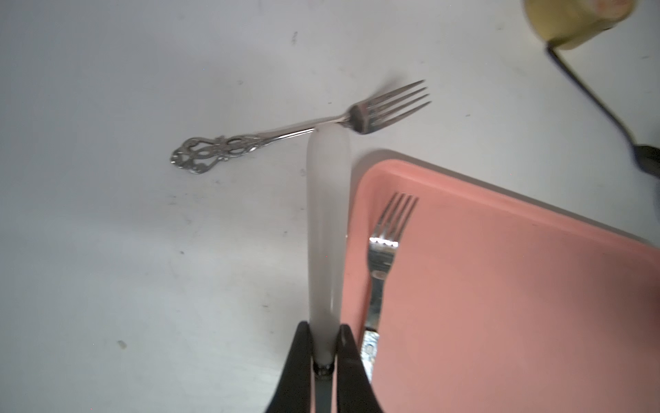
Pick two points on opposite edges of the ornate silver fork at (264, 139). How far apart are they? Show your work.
Physical size ≈ 22.1 cm
Opposite edges: (172, 164), (424, 98)
Size in the image = √((424 − 172)² + (164 − 98)²) = 260 px
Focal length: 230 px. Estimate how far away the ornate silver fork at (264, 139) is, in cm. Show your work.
Depth = focal length × physical size ÷ size in the image = 230 × 22.1 ÷ 260 = 19.6 cm
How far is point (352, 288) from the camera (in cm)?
18.4
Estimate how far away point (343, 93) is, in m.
0.20
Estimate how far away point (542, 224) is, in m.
0.23
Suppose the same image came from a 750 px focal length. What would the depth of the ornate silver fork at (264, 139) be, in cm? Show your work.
Depth = focal length × physical size ÷ size in the image = 750 × 22.1 ÷ 260 = 63.8 cm
